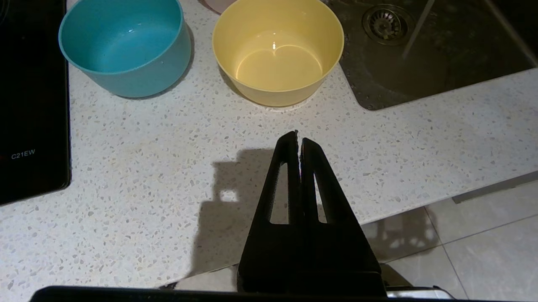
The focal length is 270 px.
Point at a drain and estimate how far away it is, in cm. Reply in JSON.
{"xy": [387, 21], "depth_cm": 32.2}
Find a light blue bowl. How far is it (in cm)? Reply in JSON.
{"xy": [124, 38], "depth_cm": 31.2}
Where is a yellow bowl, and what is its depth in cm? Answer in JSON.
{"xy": [279, 36], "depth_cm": 31.1}
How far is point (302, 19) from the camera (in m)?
0.287
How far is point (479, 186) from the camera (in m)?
0.254
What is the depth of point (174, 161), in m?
0.272
